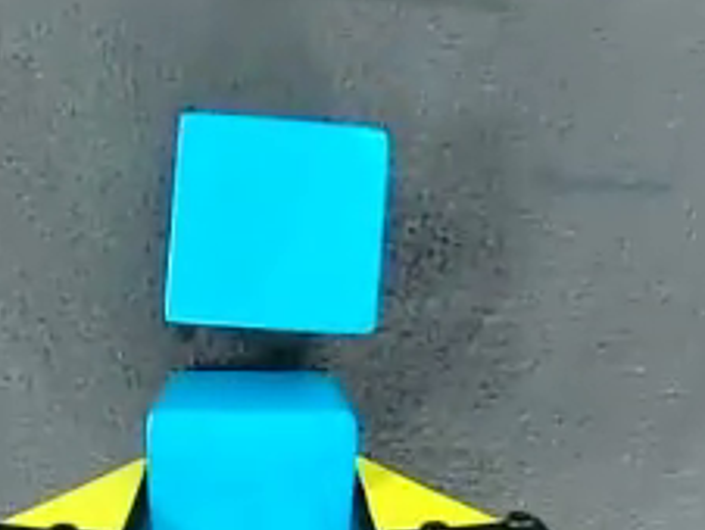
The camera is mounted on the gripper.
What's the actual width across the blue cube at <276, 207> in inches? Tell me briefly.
1.2 inches or so.
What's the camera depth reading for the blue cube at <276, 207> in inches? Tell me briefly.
Depth: 3.6 inches.
